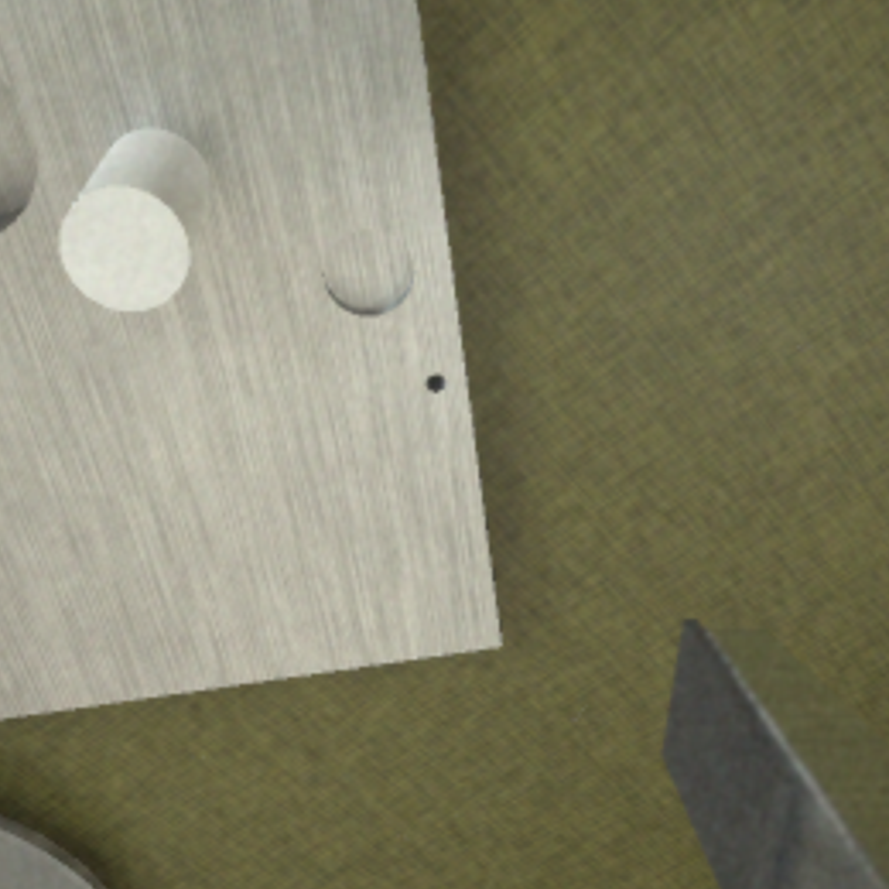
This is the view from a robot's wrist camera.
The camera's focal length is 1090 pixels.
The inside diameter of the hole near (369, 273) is 2.0 cm.
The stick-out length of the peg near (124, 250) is 4.2 cm.
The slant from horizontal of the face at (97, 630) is 0 degrees.
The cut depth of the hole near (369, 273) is 0.4 cm.
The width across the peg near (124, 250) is 2.3 cm.
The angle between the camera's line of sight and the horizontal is 60 degrees.
